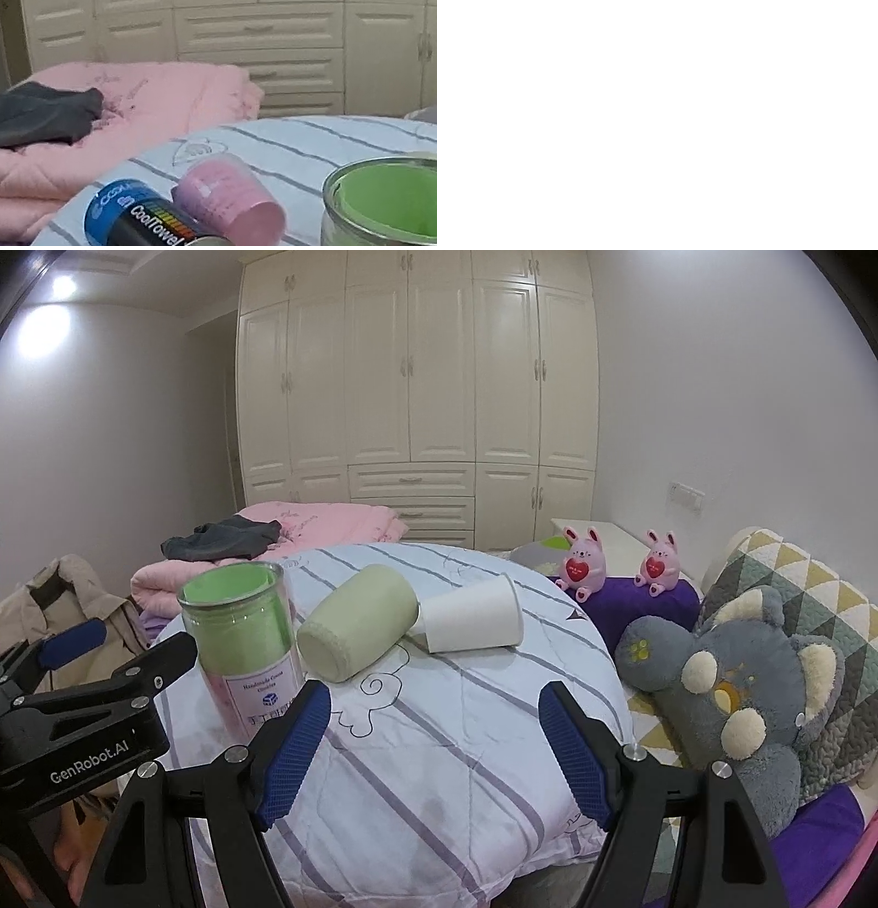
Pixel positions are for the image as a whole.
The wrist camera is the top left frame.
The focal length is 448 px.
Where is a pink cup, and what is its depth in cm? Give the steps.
Pixel: (230, 202)
Endpoints: (190, 167), (277, 243)
Size in pixels = √((277 - 190)² + (243 - 167)²) = 116 px
Real size ≈ 8.6 cm
Distance = focal length × real size / size in pixels = 448 × 8.6 / 116 = 33.2 cm
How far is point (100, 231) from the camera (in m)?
0.285
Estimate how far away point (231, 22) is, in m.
1.962
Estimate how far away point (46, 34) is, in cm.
193.8
